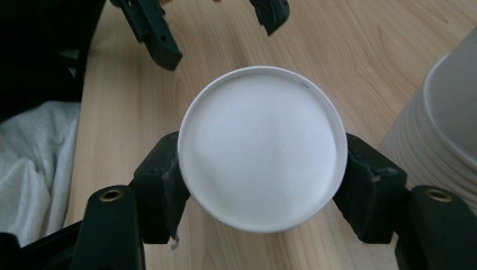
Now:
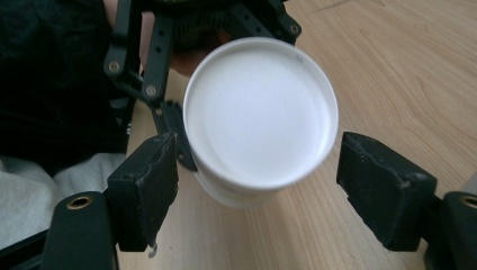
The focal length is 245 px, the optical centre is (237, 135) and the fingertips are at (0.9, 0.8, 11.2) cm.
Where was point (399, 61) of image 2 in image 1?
[363, 8]
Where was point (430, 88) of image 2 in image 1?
[387, 37]
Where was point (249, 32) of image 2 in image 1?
out of view
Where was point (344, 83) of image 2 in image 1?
[308, 30]
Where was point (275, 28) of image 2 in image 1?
out of view
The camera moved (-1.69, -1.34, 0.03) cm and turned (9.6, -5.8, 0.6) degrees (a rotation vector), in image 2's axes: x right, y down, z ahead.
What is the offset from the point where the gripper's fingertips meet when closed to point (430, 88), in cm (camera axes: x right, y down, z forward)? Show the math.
In image 1: (387, 37)
Lens distortion: small
Corrected for the turn = (387, 37) rotated by (-9.6, 5.8, -0.6) degrees = (413, 75)
Parallax in x = 413 - 430 = -17 px
Pixels from centre = 413 - 237 = 176 px
Depth = (focal length * move right - pixels from centre * move ahead) / parallax = (245 * (-1.69) - 176 * 0.03) / (-17) = (-414.05 - 5.28) / (-17) = -419.33 / (-17) = 24.7 cm
Right of the camera: about 19.7 cm
Down from the camera: about -4.8 cm
Offset = (right, down, depth) - fingertips = (19.7, -4.8, 24.7) - (0.9, 0.8, 11.2) = (18.8, -5.6, 13.5) cm
Between the fingers? no
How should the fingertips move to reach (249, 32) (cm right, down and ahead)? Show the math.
In image 1: out of view, so can't triangulate
Depth: about 15.0 cm
Right of the camera = (x - centre x) * depth / focal length = (249 - 237) * 15.0 / 245 = 0.7 cm
Down from the camera = (y - centre y) * depth / focal length = (32 - 135) * 15.0 / 245 = -6.3 cm
Offset = (right, down, depth) - fingertips = (0.7, -6.3, 15.0) - (0.9, 0.8, 11.2) = (-0.2, -7.1, 3.8) cm
Between the fingers? no
